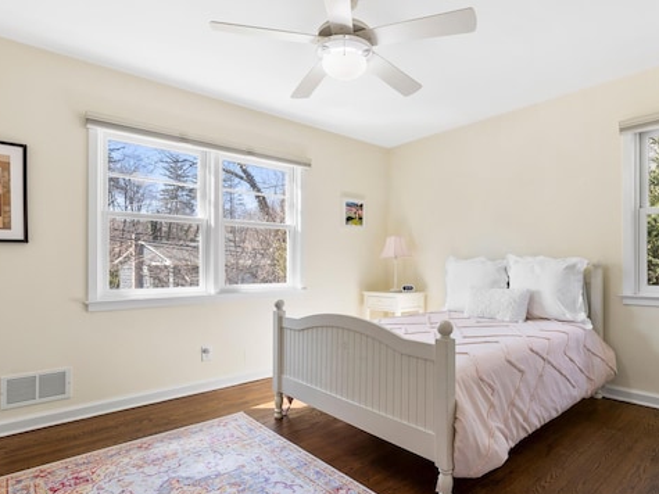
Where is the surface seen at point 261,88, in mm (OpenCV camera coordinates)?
(-522, -1246, 3194)

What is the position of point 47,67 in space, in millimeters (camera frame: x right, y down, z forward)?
(-1823, -1169, 2751)

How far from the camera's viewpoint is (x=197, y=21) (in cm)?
236

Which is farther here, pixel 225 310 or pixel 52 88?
pixel 225 310

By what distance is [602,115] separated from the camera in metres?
2.99

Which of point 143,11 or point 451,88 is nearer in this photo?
point 143,11

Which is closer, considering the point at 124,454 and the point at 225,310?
the point at 124,454

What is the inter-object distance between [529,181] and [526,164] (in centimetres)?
15

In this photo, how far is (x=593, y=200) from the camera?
3.04 metres

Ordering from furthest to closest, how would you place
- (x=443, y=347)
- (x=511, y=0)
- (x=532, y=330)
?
1. (x=532, y=330)
2. (x=511, y=0)
3. (x=443, y=347)

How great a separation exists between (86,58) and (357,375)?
276 cm

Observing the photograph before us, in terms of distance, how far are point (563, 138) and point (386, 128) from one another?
64.7 inches

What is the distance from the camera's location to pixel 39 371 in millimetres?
2679

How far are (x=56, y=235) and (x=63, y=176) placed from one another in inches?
15.5

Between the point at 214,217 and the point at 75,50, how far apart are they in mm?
1419

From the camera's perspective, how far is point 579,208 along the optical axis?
3.12 metres

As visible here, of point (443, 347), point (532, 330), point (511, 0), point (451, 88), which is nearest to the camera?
point (443, 347)

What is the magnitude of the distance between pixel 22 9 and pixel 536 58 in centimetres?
308

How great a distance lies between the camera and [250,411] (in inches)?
112

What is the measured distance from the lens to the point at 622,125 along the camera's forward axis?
9.29ft

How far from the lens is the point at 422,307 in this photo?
430 centimetres

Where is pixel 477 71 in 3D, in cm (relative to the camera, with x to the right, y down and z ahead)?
(108, -127, 283)

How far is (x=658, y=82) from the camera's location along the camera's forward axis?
2728mm
